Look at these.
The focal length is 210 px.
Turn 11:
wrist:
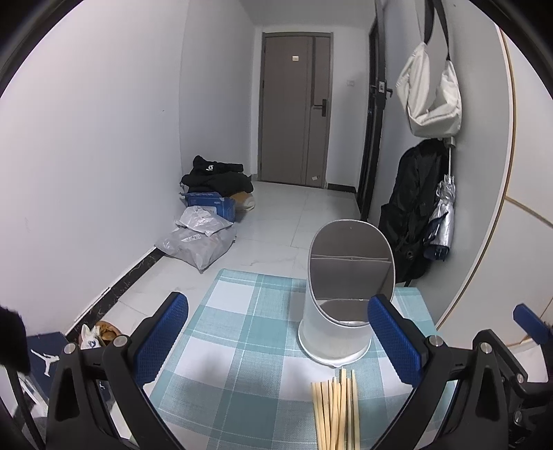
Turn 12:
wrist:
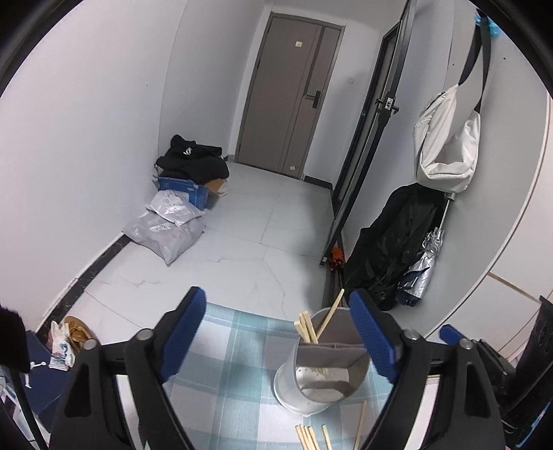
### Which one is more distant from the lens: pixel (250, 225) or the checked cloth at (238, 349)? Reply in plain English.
I'd go with pixel (250, 225).

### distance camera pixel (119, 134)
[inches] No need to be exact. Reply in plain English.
Pixel (119, 134) sits about 28 inches away.

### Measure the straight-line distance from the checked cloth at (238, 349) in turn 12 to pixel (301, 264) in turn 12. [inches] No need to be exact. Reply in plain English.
approx 37 inches

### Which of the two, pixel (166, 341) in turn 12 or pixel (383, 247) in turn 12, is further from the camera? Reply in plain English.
I think pixel (383, 247) in turn 12.

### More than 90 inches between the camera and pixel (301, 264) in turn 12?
no

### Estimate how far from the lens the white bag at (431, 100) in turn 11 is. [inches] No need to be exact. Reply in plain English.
Looks like 15 inches.

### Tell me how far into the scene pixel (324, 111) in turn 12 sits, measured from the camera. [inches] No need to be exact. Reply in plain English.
Looks like 82 inches.

